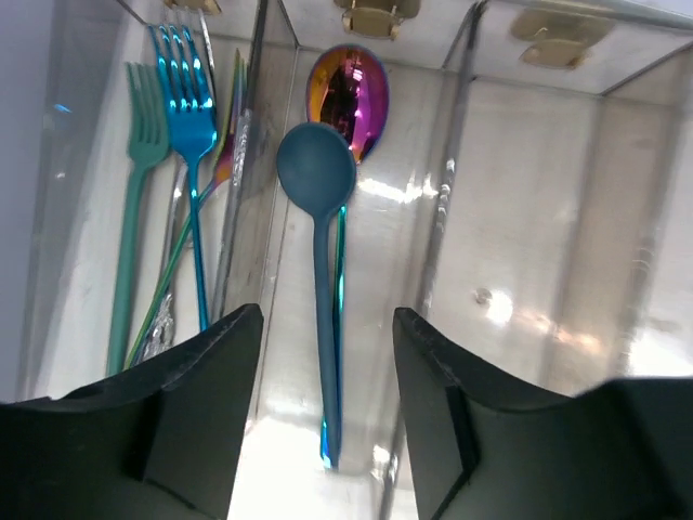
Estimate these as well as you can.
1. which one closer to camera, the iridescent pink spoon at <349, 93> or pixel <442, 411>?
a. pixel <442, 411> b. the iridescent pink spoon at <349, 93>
a
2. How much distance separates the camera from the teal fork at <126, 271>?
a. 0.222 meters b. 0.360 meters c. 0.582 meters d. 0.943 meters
a
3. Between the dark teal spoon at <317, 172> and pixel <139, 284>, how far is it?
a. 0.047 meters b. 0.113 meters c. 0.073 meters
b
